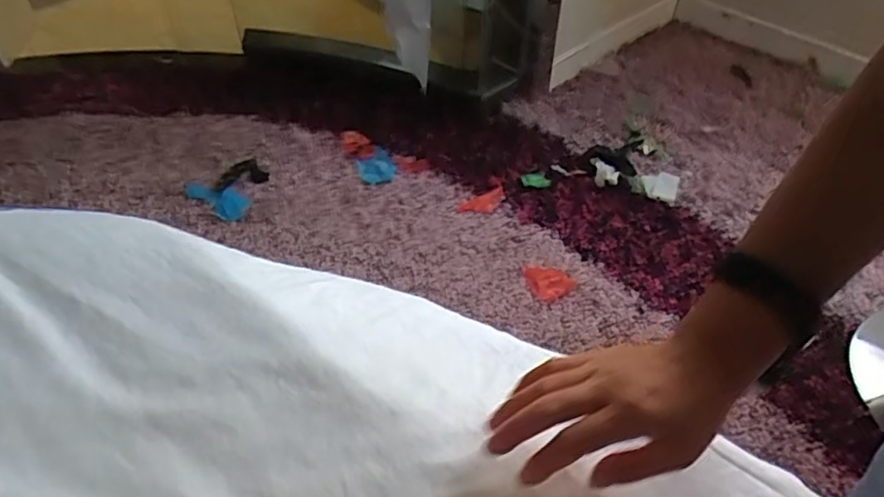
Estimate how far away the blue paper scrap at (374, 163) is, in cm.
150.5
